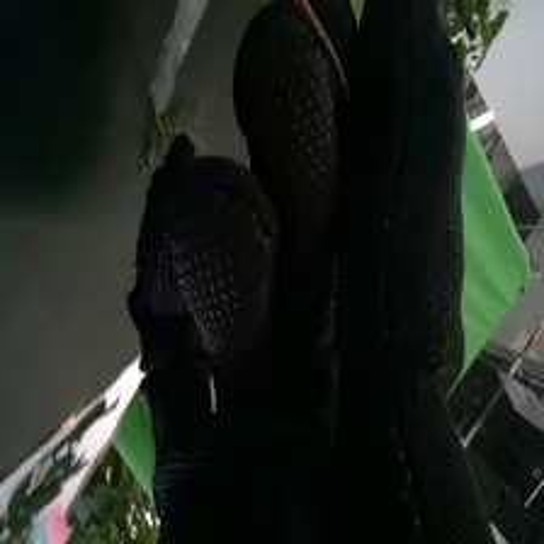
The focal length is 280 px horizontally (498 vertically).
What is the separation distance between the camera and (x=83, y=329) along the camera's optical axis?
16.7 cm

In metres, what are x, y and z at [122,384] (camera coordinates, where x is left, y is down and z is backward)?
(0.180, 0.076, -0.322)

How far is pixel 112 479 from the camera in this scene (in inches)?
105.95

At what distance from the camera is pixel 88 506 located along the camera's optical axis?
8.326 ft

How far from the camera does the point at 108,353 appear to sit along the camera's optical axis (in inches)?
8.75

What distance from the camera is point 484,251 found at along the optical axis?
1.27 meters

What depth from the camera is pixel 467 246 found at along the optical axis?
1.28 meters

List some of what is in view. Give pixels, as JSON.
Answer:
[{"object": "thin brown strand", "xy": [329, 44]}]

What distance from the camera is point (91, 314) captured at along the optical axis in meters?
0.16

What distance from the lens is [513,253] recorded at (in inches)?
49.86

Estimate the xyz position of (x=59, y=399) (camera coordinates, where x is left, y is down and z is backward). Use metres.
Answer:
(0.146, 0.049, -0.184)
